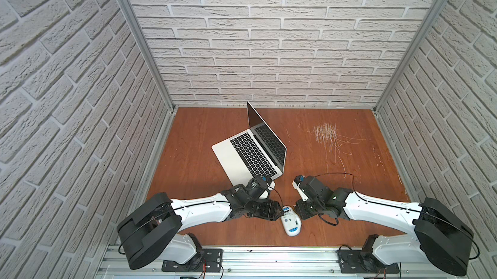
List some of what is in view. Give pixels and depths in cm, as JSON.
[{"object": "aluminium front rail frame", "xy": [183, 276], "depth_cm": 73.3}]
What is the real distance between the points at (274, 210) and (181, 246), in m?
0.309
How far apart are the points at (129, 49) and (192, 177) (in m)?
0.595
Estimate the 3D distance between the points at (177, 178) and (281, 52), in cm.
74.3
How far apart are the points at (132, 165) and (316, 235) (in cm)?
79.5
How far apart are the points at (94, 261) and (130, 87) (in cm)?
63.6
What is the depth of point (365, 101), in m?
1.239
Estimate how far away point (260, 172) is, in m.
0.967
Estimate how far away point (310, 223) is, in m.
0.846
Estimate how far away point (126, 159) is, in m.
0.871
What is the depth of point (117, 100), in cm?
80.8
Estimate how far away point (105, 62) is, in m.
0.744
